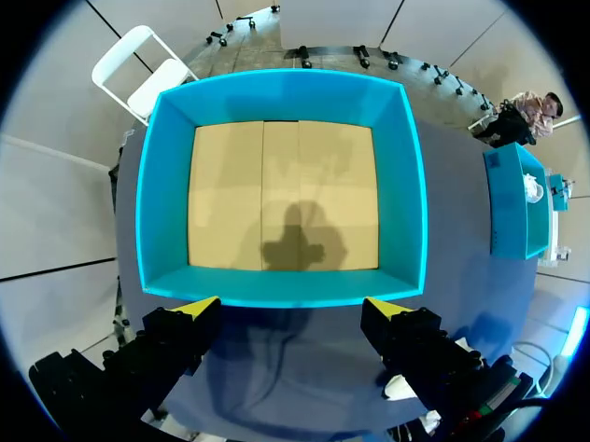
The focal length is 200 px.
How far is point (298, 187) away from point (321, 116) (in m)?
0.142

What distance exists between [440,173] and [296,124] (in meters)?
0.336

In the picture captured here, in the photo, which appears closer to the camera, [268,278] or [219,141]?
[268,278]

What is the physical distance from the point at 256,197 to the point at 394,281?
262 mm

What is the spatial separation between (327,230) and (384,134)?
7.81 inches

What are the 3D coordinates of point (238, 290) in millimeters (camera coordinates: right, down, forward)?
(-71, 87, 230)

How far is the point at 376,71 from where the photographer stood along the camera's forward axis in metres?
1.153

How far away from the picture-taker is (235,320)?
337 millimetres

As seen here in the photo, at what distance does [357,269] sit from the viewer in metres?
0.335

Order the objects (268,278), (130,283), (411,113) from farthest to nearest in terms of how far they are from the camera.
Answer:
1. (130,283)
2. (268,278)
3. (411,113)

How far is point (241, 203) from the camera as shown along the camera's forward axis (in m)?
0.337

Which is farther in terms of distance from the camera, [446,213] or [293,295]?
[446,213]

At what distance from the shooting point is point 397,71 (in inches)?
45.73

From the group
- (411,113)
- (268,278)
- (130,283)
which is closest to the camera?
(411,113)

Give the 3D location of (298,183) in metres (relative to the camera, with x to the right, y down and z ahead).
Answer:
(0.006, -0.066, 0.340)

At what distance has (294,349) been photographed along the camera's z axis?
33.7 centimetres

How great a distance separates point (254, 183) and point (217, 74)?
1472 mm

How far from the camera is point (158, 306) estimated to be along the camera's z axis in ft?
1.096

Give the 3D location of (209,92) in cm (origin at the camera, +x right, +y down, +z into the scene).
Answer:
(-12.9, -19.6, 23.4)

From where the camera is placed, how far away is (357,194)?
1.117 feet

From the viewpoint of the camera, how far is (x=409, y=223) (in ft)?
0.778

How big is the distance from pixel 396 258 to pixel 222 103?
14.67 inches

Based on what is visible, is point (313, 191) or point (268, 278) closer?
point (268, 278)
